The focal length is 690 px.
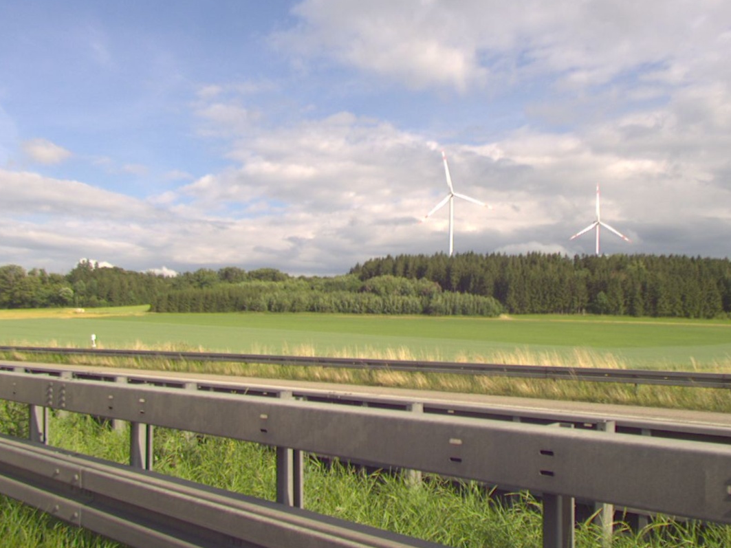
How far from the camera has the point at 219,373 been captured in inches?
979

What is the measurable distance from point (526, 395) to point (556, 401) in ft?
2.79

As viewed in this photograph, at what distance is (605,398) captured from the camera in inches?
606

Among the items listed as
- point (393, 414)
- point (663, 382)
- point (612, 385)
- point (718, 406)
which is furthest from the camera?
point (612, 385)

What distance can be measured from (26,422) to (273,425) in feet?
15.8

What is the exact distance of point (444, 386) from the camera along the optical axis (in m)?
18.4

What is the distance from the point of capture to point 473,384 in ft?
59.1

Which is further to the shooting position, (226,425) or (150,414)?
(150,414)

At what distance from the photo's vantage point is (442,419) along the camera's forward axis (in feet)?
40.0

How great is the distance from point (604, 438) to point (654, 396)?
5.60 metres

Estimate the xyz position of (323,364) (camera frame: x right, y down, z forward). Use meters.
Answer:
(-1.34, 2.83, 21.84)

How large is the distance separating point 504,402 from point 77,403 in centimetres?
974

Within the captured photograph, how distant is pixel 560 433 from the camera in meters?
10.6

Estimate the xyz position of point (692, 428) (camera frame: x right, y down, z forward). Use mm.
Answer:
(5223, 2406, 10826)

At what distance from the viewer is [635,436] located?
1029 cm

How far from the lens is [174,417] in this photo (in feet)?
42.7

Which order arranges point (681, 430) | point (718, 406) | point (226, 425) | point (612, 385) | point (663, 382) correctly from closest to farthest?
point (681, 430)
point (226, 425)
point (718, 406)
point (663, 382)
point (612, 385)

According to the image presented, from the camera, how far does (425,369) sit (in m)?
19.3

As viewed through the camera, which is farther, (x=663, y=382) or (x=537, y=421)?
(x=663, y=382)

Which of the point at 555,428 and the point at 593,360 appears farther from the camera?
the point at 593,360

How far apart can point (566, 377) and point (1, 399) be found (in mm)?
13952

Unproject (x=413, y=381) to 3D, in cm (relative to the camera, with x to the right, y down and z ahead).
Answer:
(136, 297, 1921)

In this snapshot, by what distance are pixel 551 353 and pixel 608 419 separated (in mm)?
5406
